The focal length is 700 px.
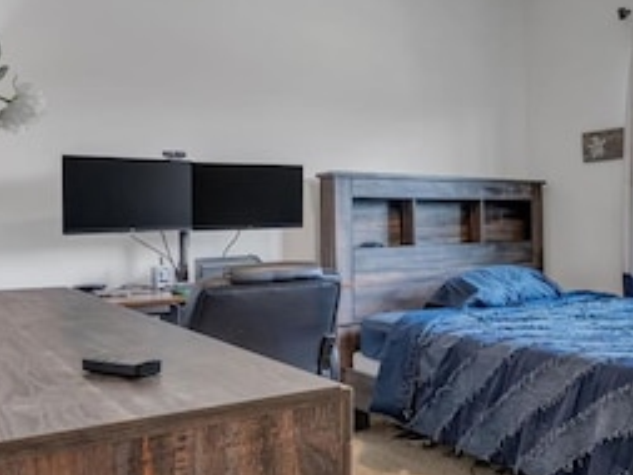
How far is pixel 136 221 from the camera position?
11.3ft

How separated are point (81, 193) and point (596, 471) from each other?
95.1 inches

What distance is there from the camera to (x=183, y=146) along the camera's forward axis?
12.6ft

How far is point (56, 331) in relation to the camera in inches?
57.8

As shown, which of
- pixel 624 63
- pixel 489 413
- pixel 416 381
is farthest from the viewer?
pixel 624 63

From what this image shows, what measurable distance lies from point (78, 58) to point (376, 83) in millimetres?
1620

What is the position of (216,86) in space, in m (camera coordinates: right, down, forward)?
(-0.47, -0.79, 3.92)

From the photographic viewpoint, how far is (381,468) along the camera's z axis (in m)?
3.05

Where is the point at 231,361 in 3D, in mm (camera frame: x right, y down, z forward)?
(-109, 179, 1075)

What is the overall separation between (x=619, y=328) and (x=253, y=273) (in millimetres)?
1554

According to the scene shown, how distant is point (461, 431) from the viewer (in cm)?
282

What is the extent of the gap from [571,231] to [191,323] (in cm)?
298

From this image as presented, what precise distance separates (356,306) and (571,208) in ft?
5.39

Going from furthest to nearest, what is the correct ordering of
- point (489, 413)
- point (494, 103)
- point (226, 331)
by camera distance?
point (494, 103), point (489, 413), point (226, 331)

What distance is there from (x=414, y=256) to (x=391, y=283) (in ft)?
0.75

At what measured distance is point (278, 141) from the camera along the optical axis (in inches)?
161

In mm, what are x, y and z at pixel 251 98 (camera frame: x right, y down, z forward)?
(-304, -749, 4013)

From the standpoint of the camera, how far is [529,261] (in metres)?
4.57

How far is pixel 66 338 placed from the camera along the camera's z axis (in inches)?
53.9

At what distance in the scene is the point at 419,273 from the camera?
13.6 ft

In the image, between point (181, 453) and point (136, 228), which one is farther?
point (136, 228)

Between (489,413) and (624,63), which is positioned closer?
(489,413)

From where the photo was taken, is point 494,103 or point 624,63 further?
point 494,103
